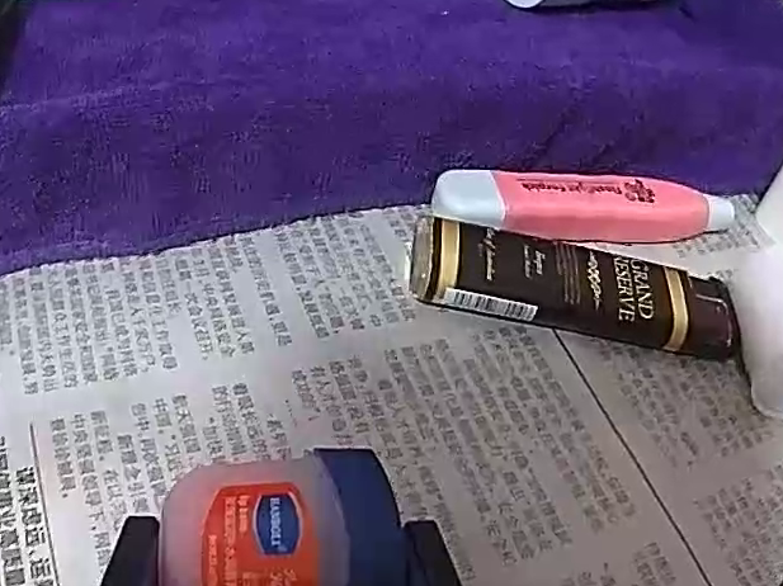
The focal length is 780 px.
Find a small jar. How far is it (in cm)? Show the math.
Location: (281, 558)
Endpoints: (160, 565), (405, 565)
Size in pixels = 405 - 160 = 245 px
True size: about 3.5 cm
Distance = focal length * true size / size in pixels = 780 * 3.5 / 245 = 11.1 cm
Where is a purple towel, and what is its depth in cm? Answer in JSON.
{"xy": [309, 43], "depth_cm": 22.4}
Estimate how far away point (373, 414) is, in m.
0.15
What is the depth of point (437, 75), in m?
0.16
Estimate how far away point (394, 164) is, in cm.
17.2
